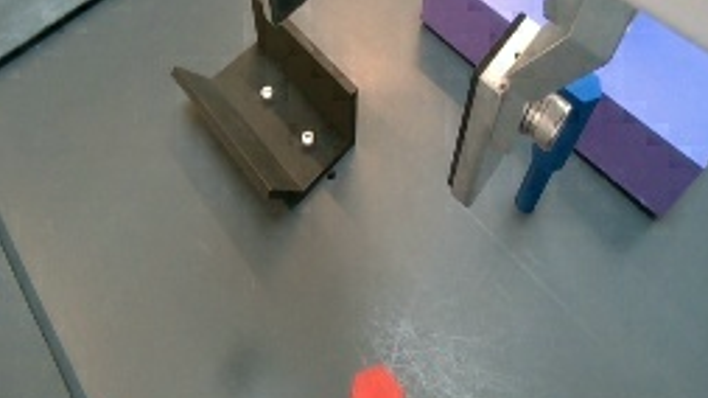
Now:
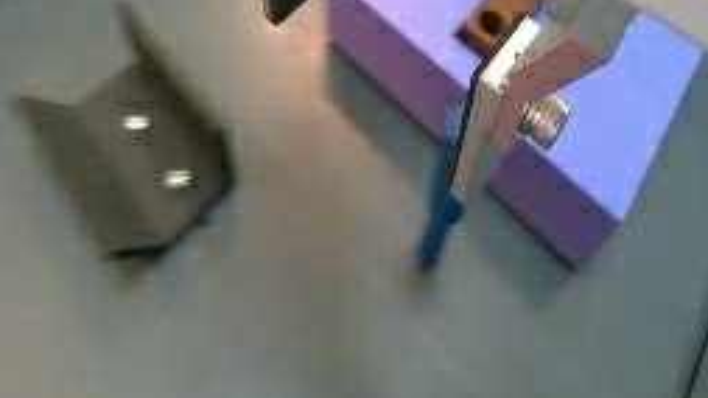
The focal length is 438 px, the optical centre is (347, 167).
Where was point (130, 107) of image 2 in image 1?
[258, 80]
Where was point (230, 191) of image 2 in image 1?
[350, 150]
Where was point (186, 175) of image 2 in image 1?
[314, 134]
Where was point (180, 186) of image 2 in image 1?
[310, 143]
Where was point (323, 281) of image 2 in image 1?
[436, 223]
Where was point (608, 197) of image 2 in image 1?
[696, 152]
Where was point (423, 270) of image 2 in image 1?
[519, 217]
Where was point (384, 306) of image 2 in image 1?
[490, 245]
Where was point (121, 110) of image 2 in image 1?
[252, 82]
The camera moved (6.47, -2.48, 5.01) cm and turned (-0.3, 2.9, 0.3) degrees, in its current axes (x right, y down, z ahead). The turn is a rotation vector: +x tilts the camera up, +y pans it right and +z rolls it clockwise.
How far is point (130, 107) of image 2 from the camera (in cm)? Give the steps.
Match in image 1: (258, 80)
Lens distortion: small, but non-square pixels can throw off triangulation
Estimated depth ≈ 32.2 cm
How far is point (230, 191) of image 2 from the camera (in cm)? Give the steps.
Match in image 1: (350, 150)
Lens distortion: small
Corrected for the turn = (350, 150) rotated by (0.3, -2.9, -0.3) degrees = (328, 148)
Shift in x = 328 − 230 = 98 px
Pixels from centre = 328 − 347 = -19 px
Depth = (focal length × move right − pixels from centre × move ahead) ÷ shift = (438 × 6.47 − (-19) × 5.01) ÷ 98 = (2833.86 − (-95.19)) ÷ 98 = 2929.05 ÷ 98 = 29.9 cm
